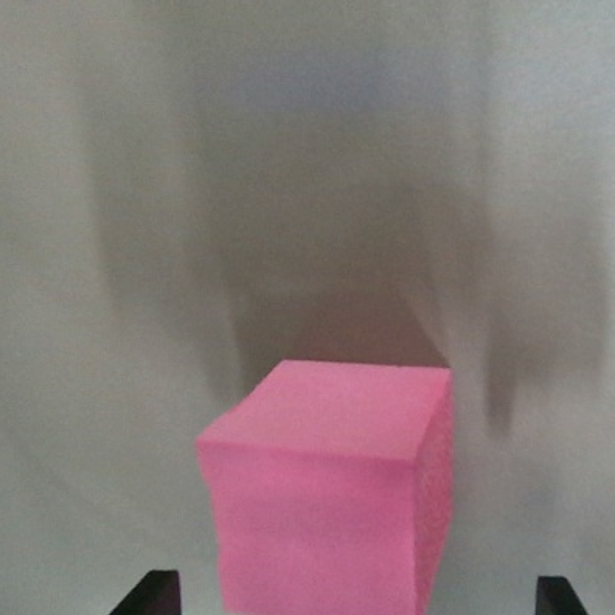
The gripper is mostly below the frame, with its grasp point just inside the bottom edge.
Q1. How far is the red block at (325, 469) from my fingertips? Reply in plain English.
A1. Distance from the claw tips to the red block at (325, 469) is estimated at 46 millimeters.

